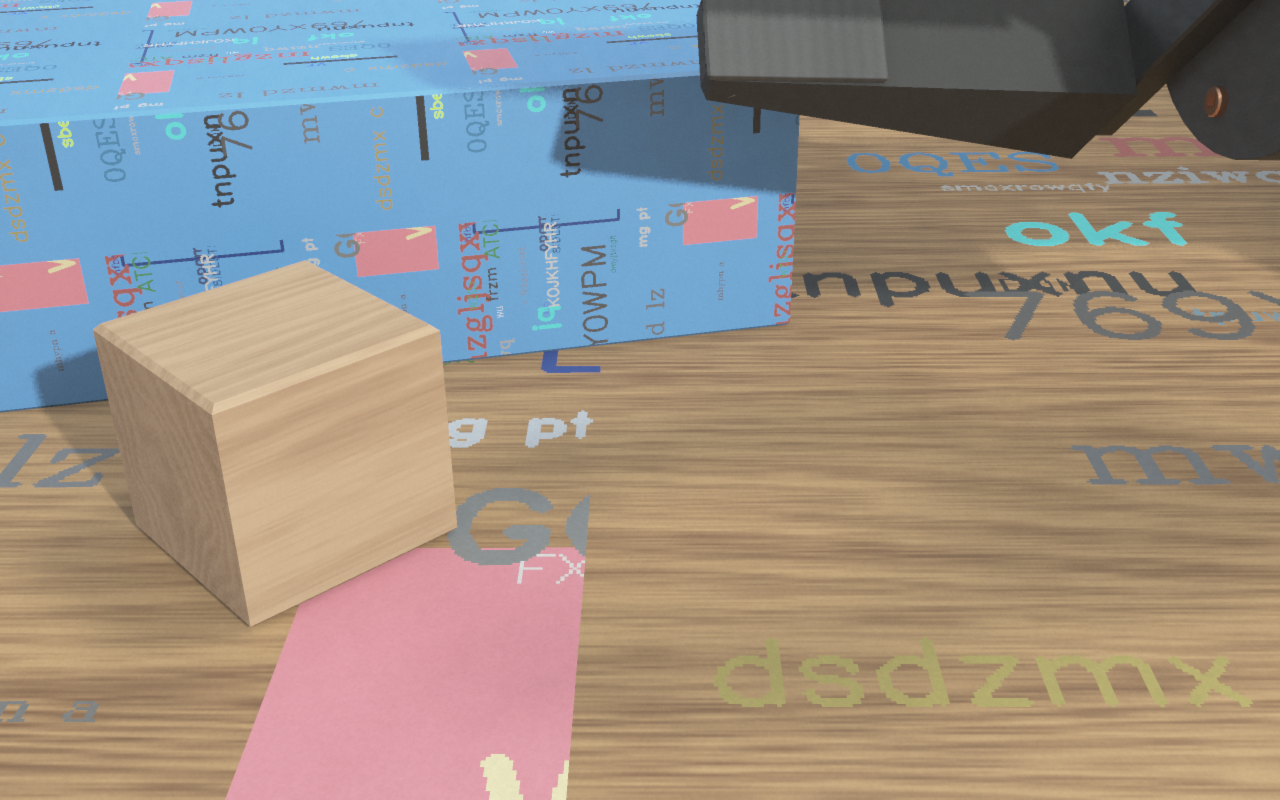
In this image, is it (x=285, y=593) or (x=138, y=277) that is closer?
(x=285, y=593)

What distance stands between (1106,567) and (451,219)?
143 millimetres

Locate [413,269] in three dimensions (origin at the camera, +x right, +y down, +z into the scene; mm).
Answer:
(-47, -27, 281)

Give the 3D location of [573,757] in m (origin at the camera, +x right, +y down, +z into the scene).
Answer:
(-0.009, 0.049, 0.187)

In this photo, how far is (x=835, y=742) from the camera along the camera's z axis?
0.620 feet

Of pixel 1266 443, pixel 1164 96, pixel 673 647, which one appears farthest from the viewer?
pixel 1164 96

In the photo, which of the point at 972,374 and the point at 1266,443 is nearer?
the point at 1266,443

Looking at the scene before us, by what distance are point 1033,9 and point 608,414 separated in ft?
0.359

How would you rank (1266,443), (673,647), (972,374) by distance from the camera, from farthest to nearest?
(972,374) → (1266,443) → (673,647)

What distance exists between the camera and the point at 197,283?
272 millimetres

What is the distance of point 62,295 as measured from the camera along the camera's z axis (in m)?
0.267

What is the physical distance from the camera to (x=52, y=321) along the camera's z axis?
269mm

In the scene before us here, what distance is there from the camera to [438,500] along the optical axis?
0.755 feet

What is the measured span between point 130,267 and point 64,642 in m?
0.086

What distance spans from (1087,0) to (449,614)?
15.1 centimetres

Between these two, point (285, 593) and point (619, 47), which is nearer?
point (285, 593)

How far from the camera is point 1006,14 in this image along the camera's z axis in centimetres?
23.3

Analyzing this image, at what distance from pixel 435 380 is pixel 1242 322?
192 mm

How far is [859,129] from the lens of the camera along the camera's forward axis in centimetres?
43.9

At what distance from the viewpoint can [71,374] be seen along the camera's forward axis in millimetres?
275

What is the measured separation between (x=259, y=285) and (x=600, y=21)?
0.122 m

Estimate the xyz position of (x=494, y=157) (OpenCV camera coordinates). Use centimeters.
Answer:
(-2.9, -4.9, 27.4)

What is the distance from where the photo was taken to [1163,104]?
18.13 inches
